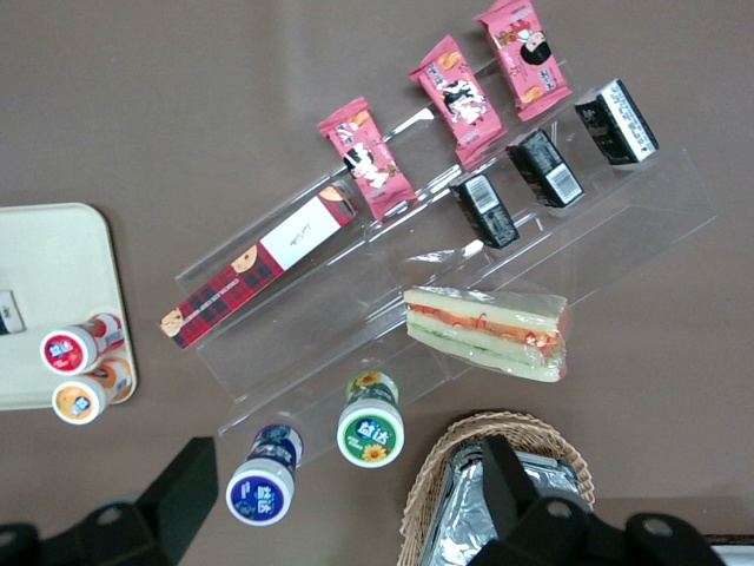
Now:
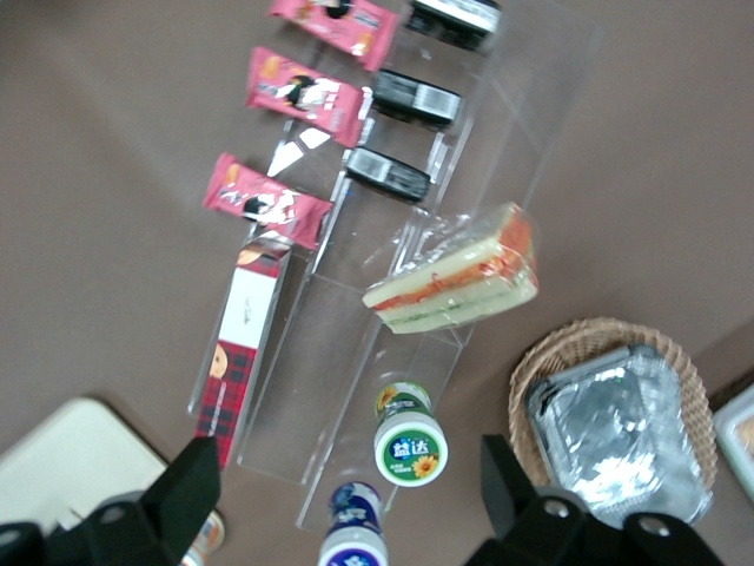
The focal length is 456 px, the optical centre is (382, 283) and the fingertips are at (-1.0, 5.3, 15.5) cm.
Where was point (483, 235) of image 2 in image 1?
[542, 311]
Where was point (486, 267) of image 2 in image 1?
[532, 336]
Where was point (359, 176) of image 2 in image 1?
[467, 197]
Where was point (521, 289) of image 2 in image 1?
[547, 370]
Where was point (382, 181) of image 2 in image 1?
[482, 212]
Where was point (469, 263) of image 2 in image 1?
[520, 325]
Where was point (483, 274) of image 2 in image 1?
[526, 340]
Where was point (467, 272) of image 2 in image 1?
[513, 330]
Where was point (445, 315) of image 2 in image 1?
[468, 349]
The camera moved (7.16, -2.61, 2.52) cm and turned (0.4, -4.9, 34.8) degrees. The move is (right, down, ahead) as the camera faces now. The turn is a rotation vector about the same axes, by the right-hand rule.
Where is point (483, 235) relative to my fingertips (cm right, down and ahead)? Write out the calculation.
Same point in image 1: (542, 311)
Lens distortion: small
Corrected for the turn = (542, 311) rotated by (-0.4, 4.9, -34.8) degrees = (573, 204)
Parallax in x = 573 - 483 = 90 px
Pixels from centre = 573 - 382 = 191 px
Depth = (focal length * move right - pixels from centre * move ahead) / parallax = (456 * 7.16 - 191 * 2.52) / 90 = (3264.96 - 481.32) / 90 = 2783.64 / 90 = 30.9 cm
Right of the camera = (x - centre x) * depth / focal length = (483 - 382) * 30.9 / 456 = 6.8 cm
Down from the camera = (y - centre y) * depth / focal length = (235 - 283) * 30.9 / 456 = -3.3 cm
Offset = (right, down, depth) - fingertips = (6.8, -3.3, 30.9) - (-1.0, 5.3, 15.5) = (7.8, -8.6, 15.4) cm
Would the fingertips close on that exact spot? no
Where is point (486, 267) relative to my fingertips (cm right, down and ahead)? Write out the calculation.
Same point in image 1: (532, 336)
Lens distortion: small
Corrected for the turn = (532, 336) rotated by (-0.4, 4.9, -34.8) degrees = (579, 231)
Parallax in x = 579 - 486 = 93 px
Pixels from centre = 579 - 382 = 197 px
Depth = (focal length * move right - pixels from centre * move ahead) / parallax = (456 * 7.16 - 197 * 2.52) / 93 = (3264.96 - 496.44) / 93 = 2768.52 / 93 = 29.8 cm
Right of the camera = (x - centre x) * depth / focal length = (486 - 382) * 29.8 / 456 = 6.8 cm
Down from the camera = (y - centre y) * depth / focal length = (267 - 283) * 29.8 / 456 = -1.0 cm
Offset = (right, down, depth) - fingertips = (6.8, -1.0, 29.8) - (-1.0, 5.3, 15.5) = (7.8, -6.3, 14.3) cm
Would the fingertips close on that exact spot? no
